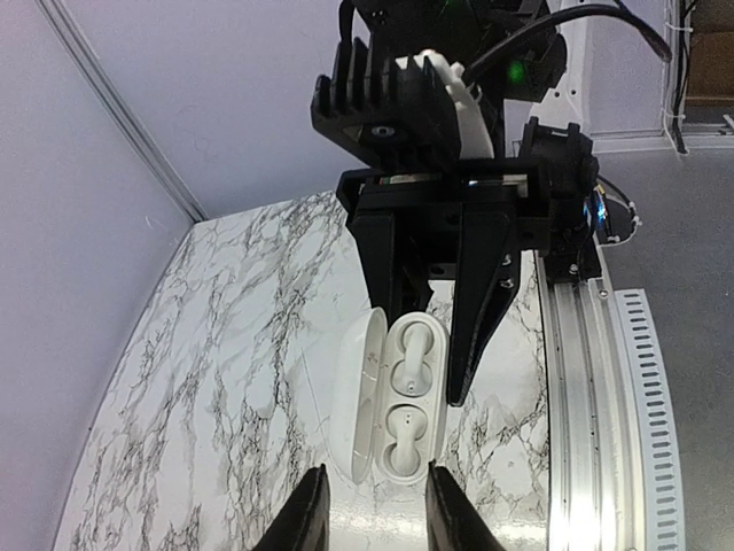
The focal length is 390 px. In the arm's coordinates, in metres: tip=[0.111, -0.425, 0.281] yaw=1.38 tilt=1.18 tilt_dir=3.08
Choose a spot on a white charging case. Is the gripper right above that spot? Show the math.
White charging case: pixel (371, 350)
Spot straight below the gripper: (474, 537)
Offset right in the picture ≈ -0.006 m
Offset up in the picture ≈ 0.052 m
Picture right, in the arm's axes = (cos(yaw), sin(yaw)) = (cos(1.38), sin(1.38)) = (0.190, 0.982)
Picture up, in the arm's axes = (-sin(yaw), cos(yaw)) = (-0.982, 0.190)
Move = offset right × picture right + offset up × picture up = -0.006 × (0.190, 0.982) + 0.052 × (-0.982, 0.190) = (-0.052, 0.004) m
Target = tip + move = (0.111, -0.425) + (-0.052, 0.004) = (0.059, -0.421) m
Distance to move = √((-0.052)² + 0.004²) = 0.052 m
Lined up (within 0.02 m)? 0.052 ≥ 0.02, so no
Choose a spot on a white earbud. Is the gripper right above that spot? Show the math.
White earbud: pixel (411, 375)
Spot straight below the gripper: (474, 537)
Offset right in the picture ≈ 0.006 m (as if seen from straight overhead; perspective puts the point's pixel left of the landing spot)
Offset up in the picture ≈ 0.044 m
Picture right, in the arm's axes = (cos(yaw), sin(yaw)) = (cos(1.38), sin(1.38)) = (0.190, 0.982)
Picture up, in the arm's axes = (-sin(yaw), cos(yaw)) = (-0.982, 0.190)
Move = offset right × picture right + offset up × picture up = 0.006 × (0.190, 0.982) + 0.044 × (-0.982, 0.190) = (-0.042, 0.014) m
Target = tip + move = (0.111, -0.425) + (-0.042, 0.014) = (0.069, -0.411) m
Distance to move = √((-0.042)² + 0.014²) = 0.044 m
Lined up (within 0.02 m)? 0.044 ≥ 0.02, so no
